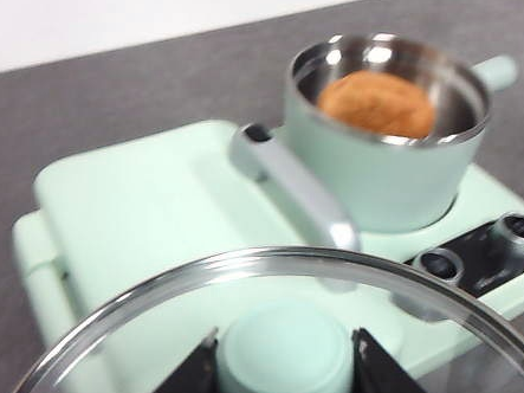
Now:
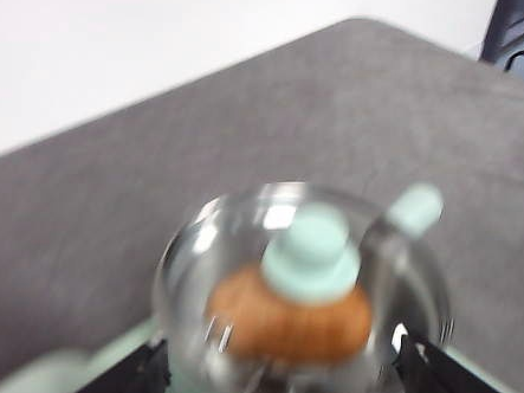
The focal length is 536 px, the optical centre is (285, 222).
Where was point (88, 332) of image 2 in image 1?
hidden
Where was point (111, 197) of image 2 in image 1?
[257, 72]
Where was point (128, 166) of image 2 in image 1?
[272, 54]
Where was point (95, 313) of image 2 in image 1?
hidden
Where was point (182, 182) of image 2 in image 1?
hidden
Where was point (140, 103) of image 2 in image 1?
[287, 15]
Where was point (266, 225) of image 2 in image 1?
[372, 59]
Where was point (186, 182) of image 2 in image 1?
hidden
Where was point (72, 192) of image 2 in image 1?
[230, 65]
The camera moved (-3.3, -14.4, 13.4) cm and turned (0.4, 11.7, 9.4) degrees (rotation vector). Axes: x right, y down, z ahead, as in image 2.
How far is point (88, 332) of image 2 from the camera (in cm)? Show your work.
In image 1: hidden, so can't triangulate
Estimated depth ≈ 41.8 cm
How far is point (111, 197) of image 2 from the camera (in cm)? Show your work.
In image 1: (257, 72)
Lens distortion: small
Corrected for the turn = (257, 72) rotated by (-0.4, -11.7, -9.4) degrees = (120, 87)
Disparity in y = 87 - 197 = -110 px
Pixels from centre = 87 - 222 = -135 px
Depth = (focal length * move down - pixels from centre * move ahead) / disparity = (536 * (-14.4) - (-135) * 13.4) / (-110) = (-7718.4 - (-1809)) / (-110) = -5909.4 / (-110) = 53.7 cm
